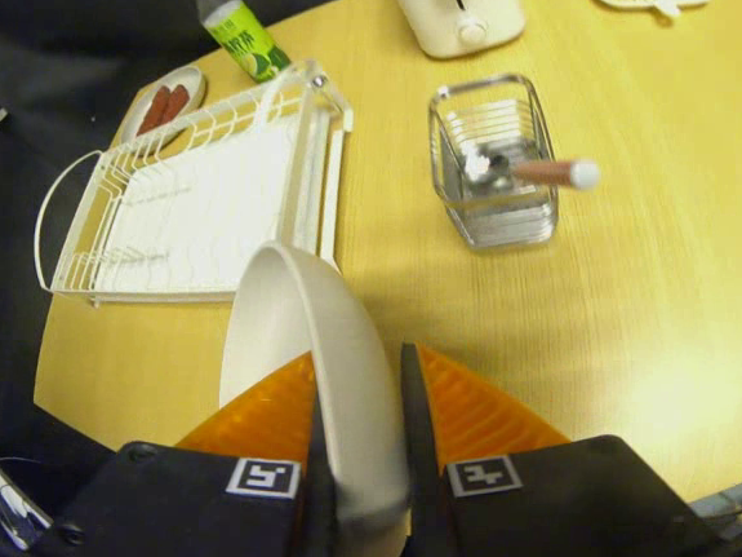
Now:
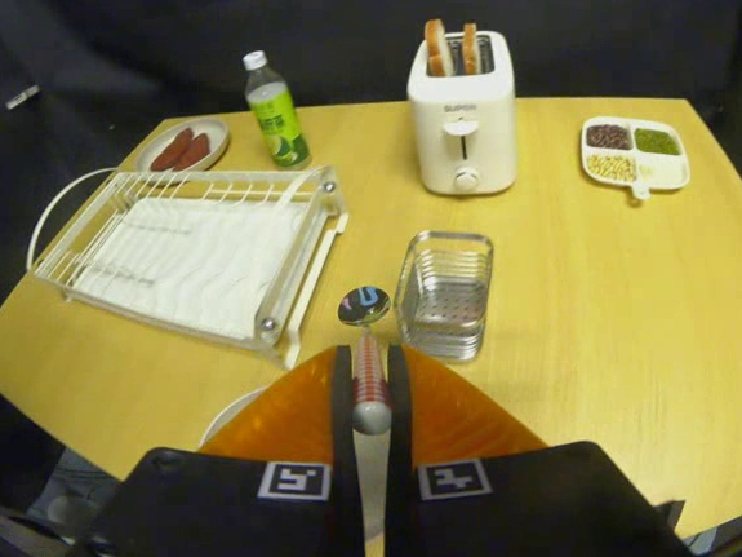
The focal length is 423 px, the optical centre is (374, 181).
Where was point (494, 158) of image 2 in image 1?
out of view
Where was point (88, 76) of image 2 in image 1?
[48, 77]
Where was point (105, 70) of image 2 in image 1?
[62, 64]
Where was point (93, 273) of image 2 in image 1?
[109, 267]
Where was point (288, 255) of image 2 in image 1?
[293, 172]
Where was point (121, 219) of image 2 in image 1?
[120, 200]
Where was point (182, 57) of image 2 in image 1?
[131, 20]
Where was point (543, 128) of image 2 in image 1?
out of view
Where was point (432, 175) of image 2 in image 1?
[432, 37]
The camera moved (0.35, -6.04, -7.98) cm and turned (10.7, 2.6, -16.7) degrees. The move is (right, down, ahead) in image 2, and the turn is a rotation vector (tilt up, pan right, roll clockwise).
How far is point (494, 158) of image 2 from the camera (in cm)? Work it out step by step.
Same point in image 1: out of view, so can't triangulate
Estimated depth ≈ 50.5 cm
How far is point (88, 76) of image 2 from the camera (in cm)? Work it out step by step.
Same point in image 1: (48, 77)
Lens distortion: too large to triangulate
Estimated depth ≈ 91.7 cm
